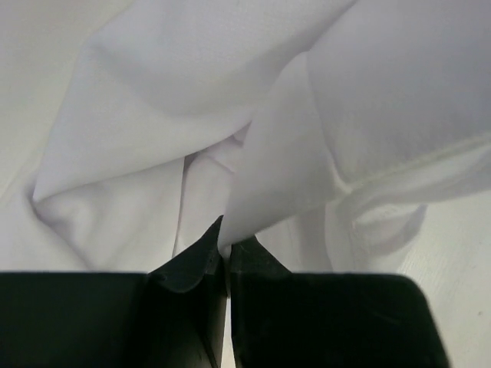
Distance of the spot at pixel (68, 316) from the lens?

Relative to the camera, the spot at pixel (68, 316) sits at a depth of 3.1cm.

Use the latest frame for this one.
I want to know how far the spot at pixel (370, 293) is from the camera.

The camera sees the spot at pixel (370, 293) at a depth of 3.2cm.

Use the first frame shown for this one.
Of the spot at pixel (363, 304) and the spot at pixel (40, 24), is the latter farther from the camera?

yes

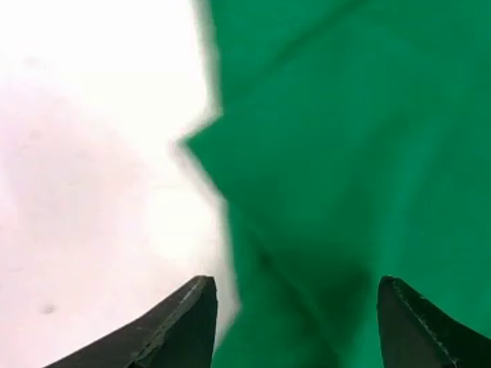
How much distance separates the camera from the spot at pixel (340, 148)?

The estimated depth of the spot at pixel (340, 148) from the camera is 17.6cm.

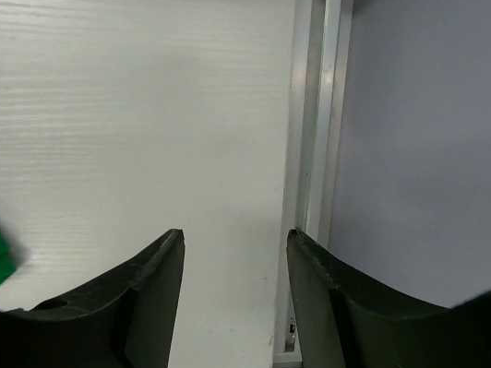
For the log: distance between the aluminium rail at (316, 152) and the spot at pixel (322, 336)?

Taking depth into account, the aluminium rail at (316, 152) and the spot at pixel (322, 336) are 18.4cm apart.

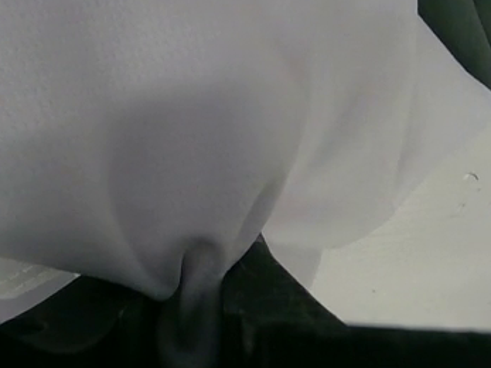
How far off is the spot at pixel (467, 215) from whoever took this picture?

The spot at pixel (467, 215) is at a depth of 24.1cm.

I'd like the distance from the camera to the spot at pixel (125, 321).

The depth of the spot at pixel (125, 321) is 7.6cm.

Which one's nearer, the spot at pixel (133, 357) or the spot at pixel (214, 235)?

Comparing how far the spot at pixel (133, 357) and the spot at pixel (214, 235) are from the camera, the nearer is the spot at pixel (133, 357).

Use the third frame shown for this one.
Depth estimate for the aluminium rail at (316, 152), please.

In camera coordinates, the aluminium rail at (316, 152) has a depth of 25.9cm.

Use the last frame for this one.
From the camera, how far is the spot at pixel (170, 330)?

Measured from the camera, the spot at pixel (170, 330) is 9.8cm away.

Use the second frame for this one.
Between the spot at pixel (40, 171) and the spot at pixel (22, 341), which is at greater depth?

Depth comparison of the spot at pixel (40, 171) and the spot at pixel (22, 341): the farther is the spot at pixel (22, 341).

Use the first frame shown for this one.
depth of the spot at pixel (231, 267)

The spot at pixel (231, 267) is at a depth of 8.5cm.

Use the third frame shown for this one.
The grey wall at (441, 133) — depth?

The grey wall at (441, 133) appears at a camera distance of 17.9cm.

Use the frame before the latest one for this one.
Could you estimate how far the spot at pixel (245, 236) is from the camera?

The camera's distance to the spot at pixel (245, 236) comes out to 24.4cm.

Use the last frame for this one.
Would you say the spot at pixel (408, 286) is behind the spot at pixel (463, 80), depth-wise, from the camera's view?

yes

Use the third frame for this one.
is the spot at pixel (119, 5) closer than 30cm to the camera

yes

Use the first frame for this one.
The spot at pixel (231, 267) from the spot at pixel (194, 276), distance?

Straight-line distance, the spot at pixel (231, 267) to the spot at pixel (194, 276): 1.3cm.

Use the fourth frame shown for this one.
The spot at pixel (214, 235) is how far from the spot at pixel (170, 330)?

The real-world distance between the spot at pixel (170, 330) and the spot at pixel (214, 235) is approximately 2.4cm.

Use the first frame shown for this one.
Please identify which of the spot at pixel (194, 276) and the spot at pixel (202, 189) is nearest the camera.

Checking the spot at pixel (194, 276) against the spot at pixel (202, 189), the one with less depth is the spot at pixel (194, 276).

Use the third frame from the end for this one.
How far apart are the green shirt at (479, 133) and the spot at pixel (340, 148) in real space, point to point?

The direct distance between the green shirt at (479, 133) and the spot at pixel (340, 148) works out to 4.9cm.

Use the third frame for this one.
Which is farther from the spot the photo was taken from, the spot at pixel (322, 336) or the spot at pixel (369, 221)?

Of the spot at pixel (322, 336) and the spot at pixel (369, 221), the one with the larger depth is the spot at pixel (369, 221).

